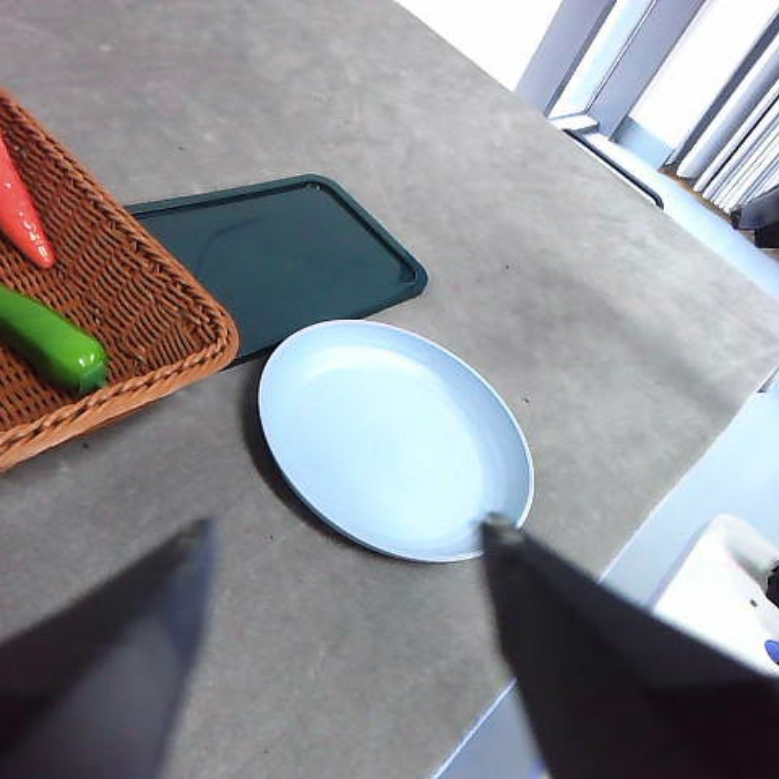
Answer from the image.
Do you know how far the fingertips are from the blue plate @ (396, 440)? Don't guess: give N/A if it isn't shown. 382 mm.
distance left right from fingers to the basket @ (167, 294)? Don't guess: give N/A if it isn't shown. Left by 112 mm.
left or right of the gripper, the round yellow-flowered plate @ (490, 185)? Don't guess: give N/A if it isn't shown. N/A
